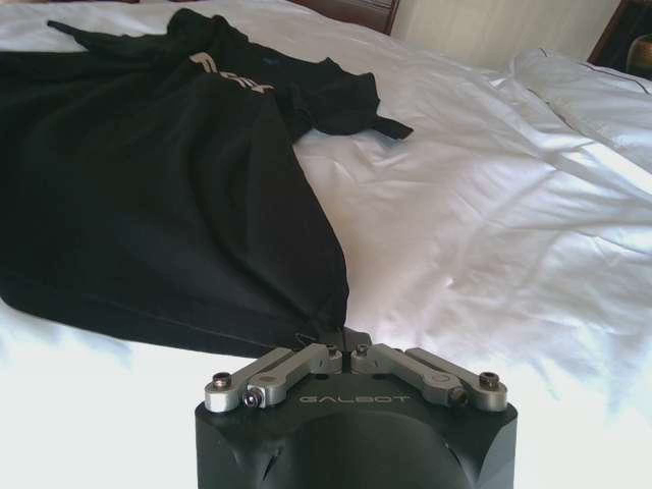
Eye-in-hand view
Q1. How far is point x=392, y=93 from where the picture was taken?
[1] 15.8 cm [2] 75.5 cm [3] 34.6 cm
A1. [2] 75.5 cm

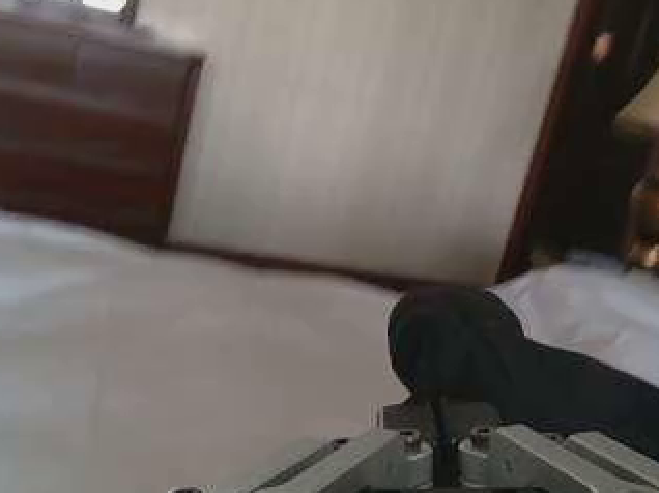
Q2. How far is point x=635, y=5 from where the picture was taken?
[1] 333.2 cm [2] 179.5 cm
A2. [1] 333.2 cm

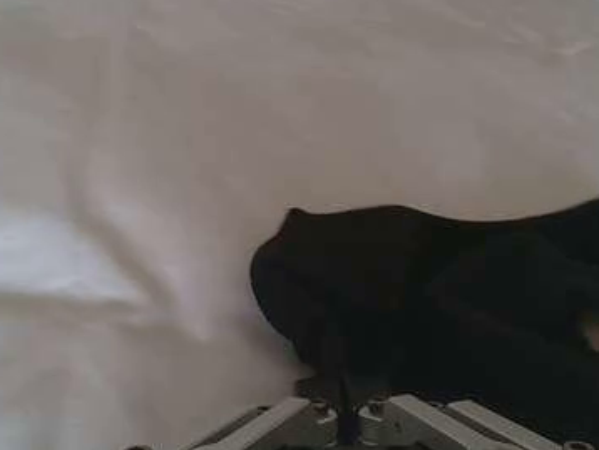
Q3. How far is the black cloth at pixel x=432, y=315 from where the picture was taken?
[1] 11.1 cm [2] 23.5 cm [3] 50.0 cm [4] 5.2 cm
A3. [2] 23.5 cm

